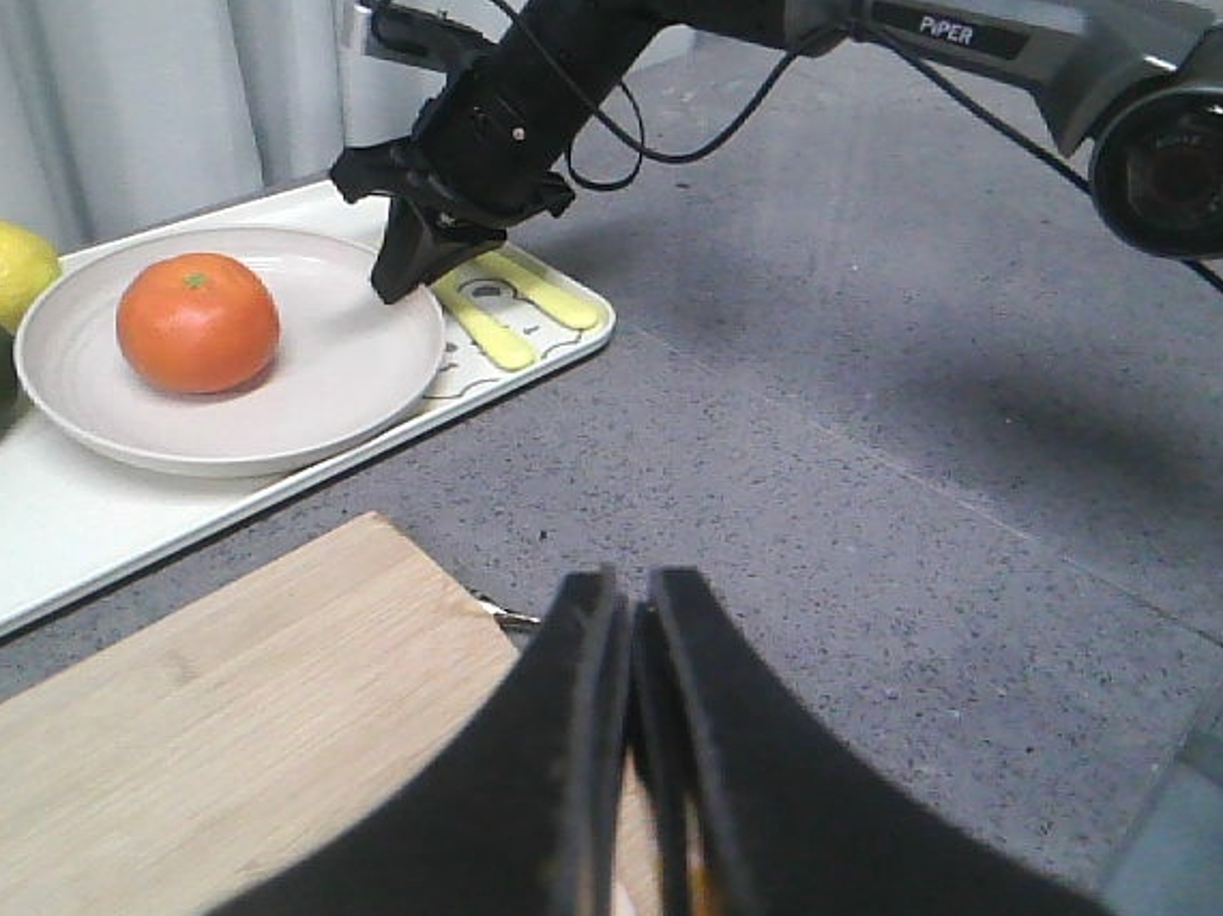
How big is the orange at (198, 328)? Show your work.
Physical span ≈ 7.0 cm
Opposite edges: (198, 254), (198, 391)
Span in the image = 391 − 254 = 137 px
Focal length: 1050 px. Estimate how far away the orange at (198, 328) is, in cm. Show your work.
Depth = focal length × physical span / span in the image = 1050 × 7.0 / 137 = 53.6 cm
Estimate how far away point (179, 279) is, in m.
0.502
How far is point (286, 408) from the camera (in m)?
0.527
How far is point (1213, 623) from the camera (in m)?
0.437
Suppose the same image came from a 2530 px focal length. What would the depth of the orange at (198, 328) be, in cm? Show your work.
Depth = focal length × physical span / span in the image = 2530 × 7.0 / 137 = 129.3 cm
